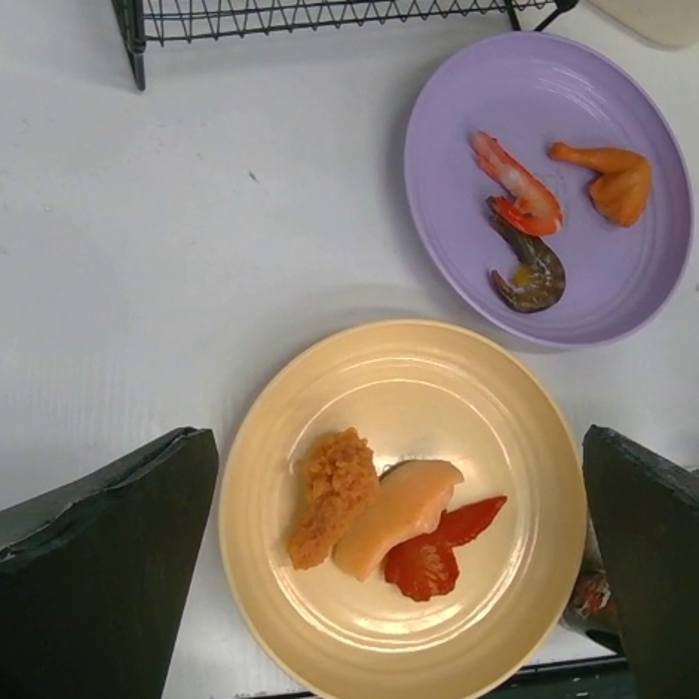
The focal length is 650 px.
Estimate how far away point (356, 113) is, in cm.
37.8
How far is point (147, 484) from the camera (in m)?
0.11
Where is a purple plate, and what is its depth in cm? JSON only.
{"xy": [523, 88], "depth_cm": 40.8}
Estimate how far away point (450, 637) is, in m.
0.34
